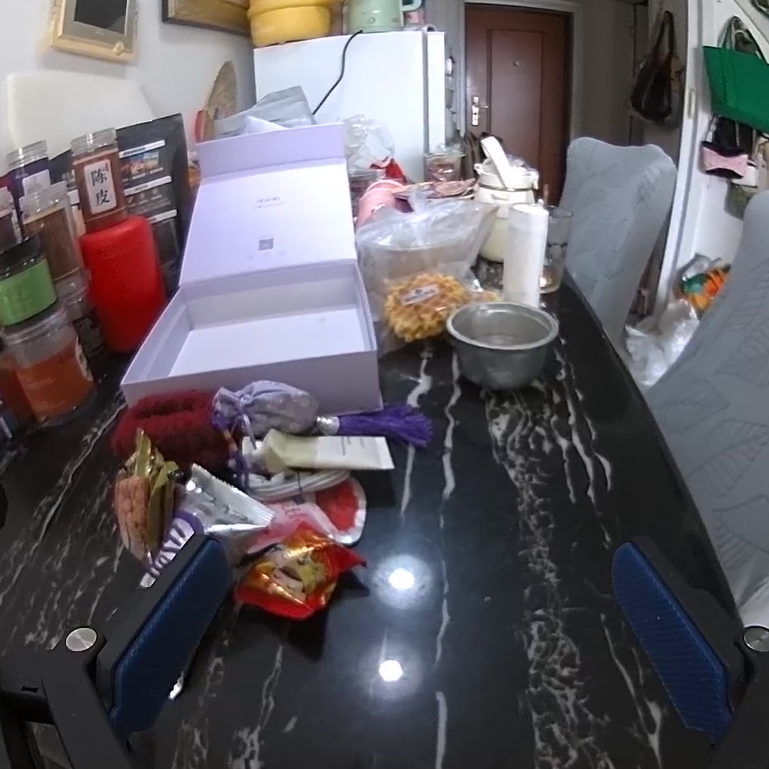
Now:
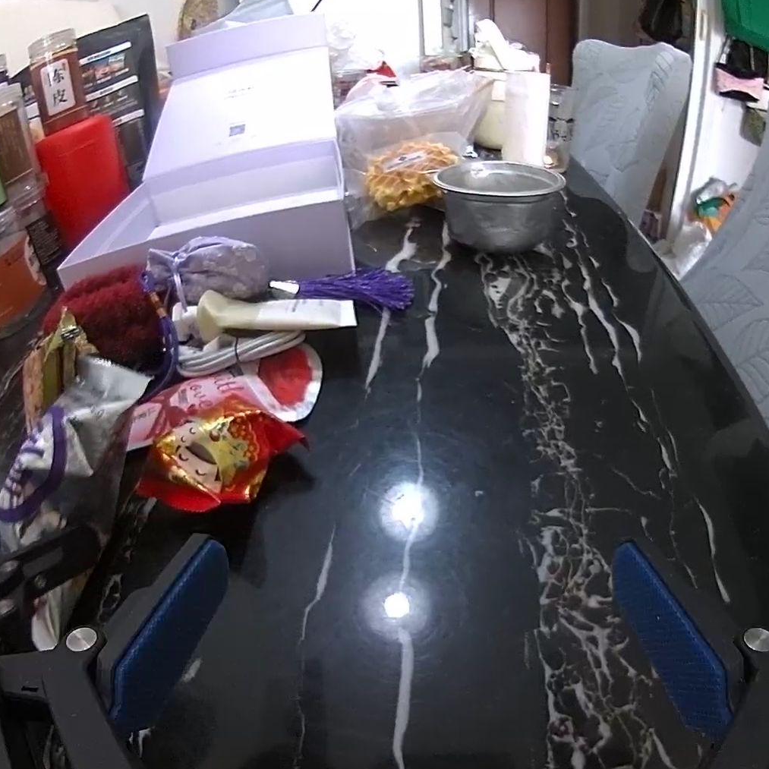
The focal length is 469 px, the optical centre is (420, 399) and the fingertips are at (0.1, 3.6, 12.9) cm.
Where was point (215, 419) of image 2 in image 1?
[298, 547]
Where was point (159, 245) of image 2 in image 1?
[222, 380]
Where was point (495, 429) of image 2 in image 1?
[498, 552]
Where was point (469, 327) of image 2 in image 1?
[476, 451]
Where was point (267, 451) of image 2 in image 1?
[337, 570]
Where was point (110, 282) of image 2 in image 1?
[176, 407]
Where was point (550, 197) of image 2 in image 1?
[545, 346]
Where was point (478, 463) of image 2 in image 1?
[486, 577]
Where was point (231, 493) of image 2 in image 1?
[312, 601]
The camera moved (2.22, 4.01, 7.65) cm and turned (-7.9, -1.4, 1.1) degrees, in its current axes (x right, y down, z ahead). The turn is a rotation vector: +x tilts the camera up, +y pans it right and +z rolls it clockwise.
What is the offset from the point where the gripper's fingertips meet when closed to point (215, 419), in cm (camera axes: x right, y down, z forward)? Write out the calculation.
In image 1: (298, 547)
Lens distortion: small
Without the rotation = (298, 547) rotated by (7.9, 1.4, -1.1) degrees = (316, 480)
Parallax in x = 316 - 215 = 101 px
Pixels from centre = 316 - 420 = -104 px
Depth = (focal length * move right - pixels from centre * move ahead) / parallax = (469 * 2.22 - (-104) * 7.65) / 101 = (1041.18 - (-795.6)) / 101 = 1836.78 / 101 = 18.2 cm
Right of the camera ~ -8.6 cm
Down from the camera ~ 0.8 cm
From the fingertips = (right, down, depth) - fingertips = (-8.6, 0.8, 18.2) - (0.1, 3.6, 12.9) = (-8.7, -2.8, 5.3) cm
Between the fingers? no
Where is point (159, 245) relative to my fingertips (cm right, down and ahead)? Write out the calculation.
In image 1: (222, 380)
Lens distortion: too large to triangulate
Depth by eye ~ 26.5 cm
Right of the camera ~ -17.4 cm
Down from the camera ~ -10.3 cm
From the fingertips = (right, down, depth) - fingertips = (-17.4, -10.3, 26.5) - (0.1, 3.6, 12.9) = (-17.5, -13.9, 13.6) cm
Between the fingers? no
